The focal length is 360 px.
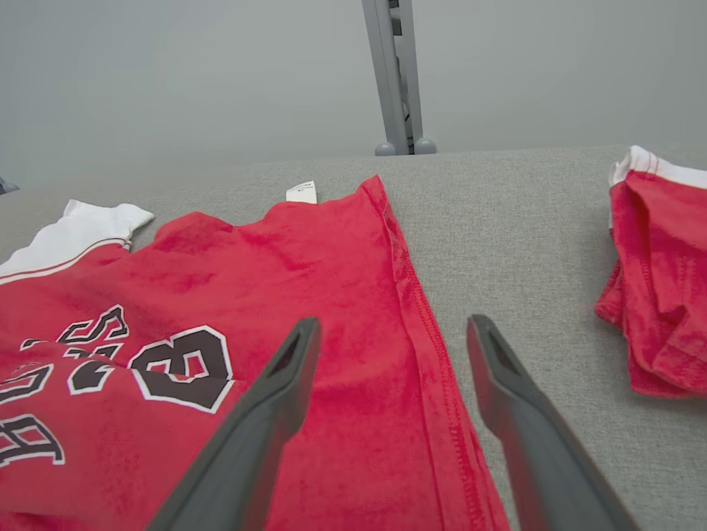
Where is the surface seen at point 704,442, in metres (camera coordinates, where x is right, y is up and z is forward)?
(0.149, -0.075, 0.136)

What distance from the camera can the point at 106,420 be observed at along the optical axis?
175 mm

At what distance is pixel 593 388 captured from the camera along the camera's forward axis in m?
0.162

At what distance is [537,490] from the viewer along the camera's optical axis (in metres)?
0.058

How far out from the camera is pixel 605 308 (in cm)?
16.9

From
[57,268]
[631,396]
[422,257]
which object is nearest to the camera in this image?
[631,396]

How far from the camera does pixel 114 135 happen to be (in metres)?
0.753

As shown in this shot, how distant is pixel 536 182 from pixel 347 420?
0.236 meters

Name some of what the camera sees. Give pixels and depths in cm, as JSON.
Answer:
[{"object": "garment", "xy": [285, 281], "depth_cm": 25.1}]

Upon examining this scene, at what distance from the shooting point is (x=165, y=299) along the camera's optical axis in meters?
0.251

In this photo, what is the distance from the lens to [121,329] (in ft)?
0.835

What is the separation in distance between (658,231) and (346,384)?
0.554 feet

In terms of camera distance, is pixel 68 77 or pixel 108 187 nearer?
pixel 108 187

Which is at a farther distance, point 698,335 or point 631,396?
point 631,396

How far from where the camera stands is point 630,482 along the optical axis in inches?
5.31

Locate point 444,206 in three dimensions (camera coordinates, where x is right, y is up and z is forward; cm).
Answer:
(7.2, 4.6, 28.5)

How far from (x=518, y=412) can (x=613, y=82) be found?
624mm

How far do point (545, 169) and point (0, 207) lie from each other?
2.337ft
